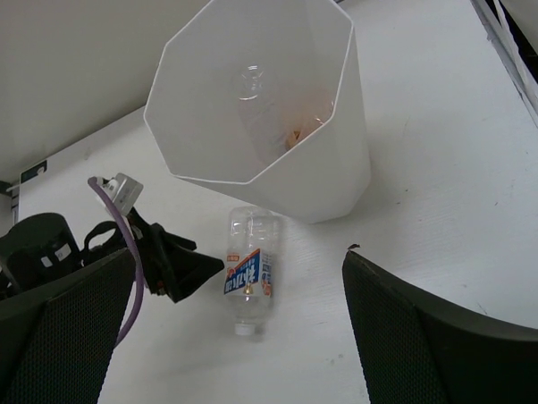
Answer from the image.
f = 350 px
How far the fingers are from the bin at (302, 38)? I need it in cm. Reply in plain English. It's 33.6 cm.
